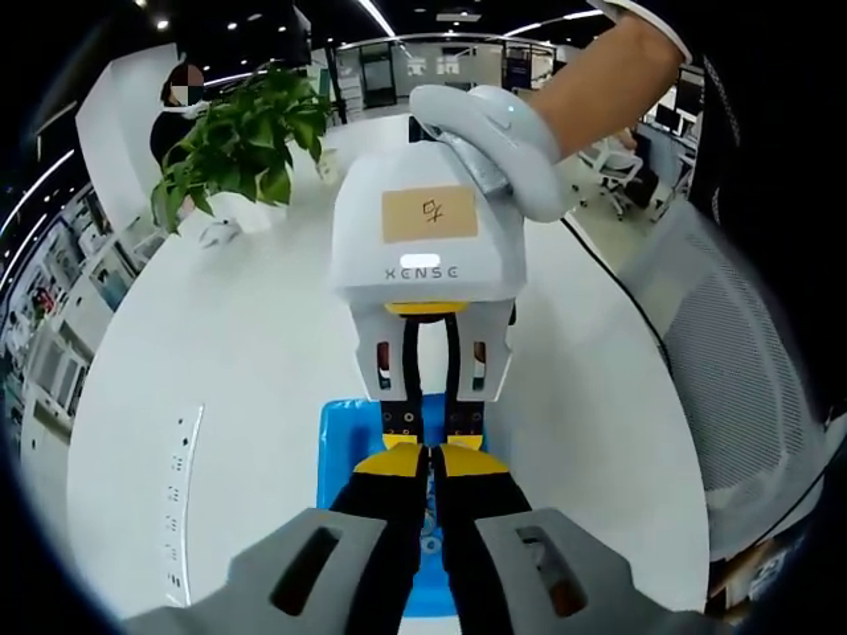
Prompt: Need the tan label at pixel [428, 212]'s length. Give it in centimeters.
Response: 2.5 centimeters

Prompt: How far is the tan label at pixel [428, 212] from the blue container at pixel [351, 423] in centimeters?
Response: 20.5 centimeters

